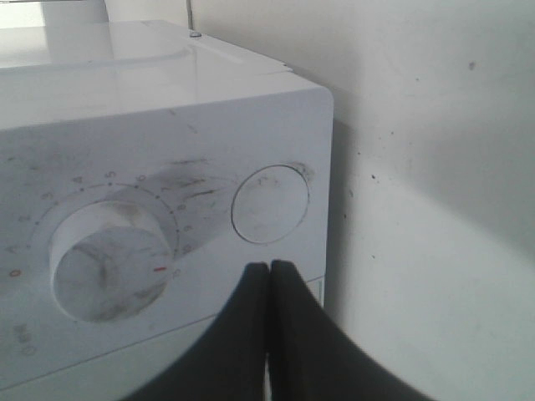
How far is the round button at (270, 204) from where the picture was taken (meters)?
0.171 meters
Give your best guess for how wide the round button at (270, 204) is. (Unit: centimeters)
3.5 centimeters
